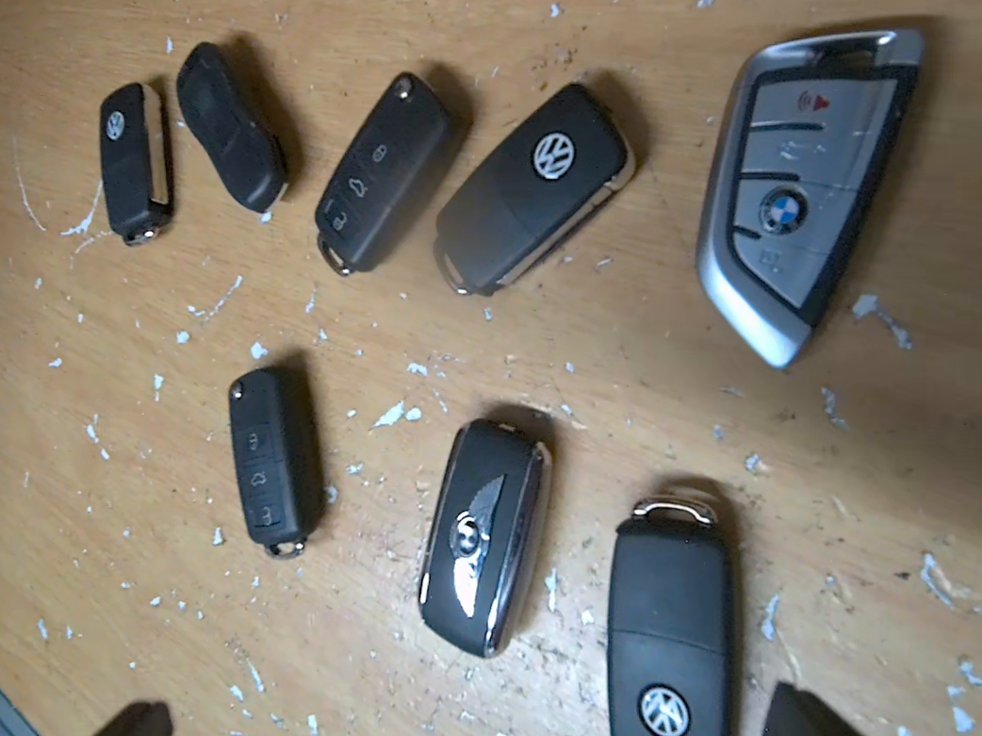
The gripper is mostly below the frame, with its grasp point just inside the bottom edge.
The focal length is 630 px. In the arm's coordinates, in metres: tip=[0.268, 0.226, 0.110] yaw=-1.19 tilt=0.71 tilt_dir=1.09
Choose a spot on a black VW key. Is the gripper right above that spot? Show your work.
Black VW key: at (677, 652)
Where the gripper would land: (617, 589)
Gap right in the picture ≈ 0.016 m
Gap up in the picture ≈ -0.012 m
Picture right, in the arm's axes = (cos(yaw), sin(yaw)) = (cos(-1.19), sin(-1.19)) = (0.372, -0.928)
Picture up, in the arm's axes = (-sin(yaw), cos(yaw)) = (0.928, 0.372)
Move = gap right × picture right + gap up × picture up = 0.016 × (0.372, -0.928) + (-0.012) × (0.928, 0.372) = (-0.005, -0.019) m
New position = tip + move = (0.268, 0.226) + (-0.005, -0.019) = (0.263, 0.207) m
Length of the move = √((-0.005)² + (-0.019)²) = 0.01965 m
Lined up (within 0.02 m)? 0.01965 < 0.02, so yes
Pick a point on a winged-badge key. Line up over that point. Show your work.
Winged-badge key: at (476, 533)
Where the gripper would land: (617, 589)
Gap right in the picture ≈ -0.042 m
Gap up in the picture ≈ 0.010 m
Picture right, in the arm's axes = (cos(yaw), sin(yaw)) = (cos(-1.19), sin(-1.19)) = (0.372, -0.928)
Picture up, in the arm's axes = (-sin(yaw), cos(yaw)) = (0.928, 0.372)
Move = gap right × picture right + gap up × picture up = -0.042 × (0.372, -0.928) + 0.010 × (0.928, 0.372) = (-0.006, 0.043) m
New position = tip + move = (0.268, 0.226) + (-0.006, 0.043) = (0.262, 0.269) m
Length of the move = √((-0.006)² + 0.043²) = 0.043 m
Already lined up (within 0.02 m)? 0.043 ≥ 0.02, so no
